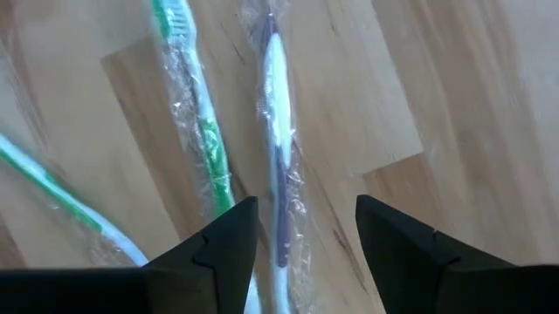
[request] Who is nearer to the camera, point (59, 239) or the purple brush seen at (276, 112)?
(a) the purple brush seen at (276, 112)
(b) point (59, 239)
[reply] a
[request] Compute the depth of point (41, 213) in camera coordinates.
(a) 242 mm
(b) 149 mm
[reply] b
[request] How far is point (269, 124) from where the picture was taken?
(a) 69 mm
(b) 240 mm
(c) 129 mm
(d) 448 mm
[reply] c
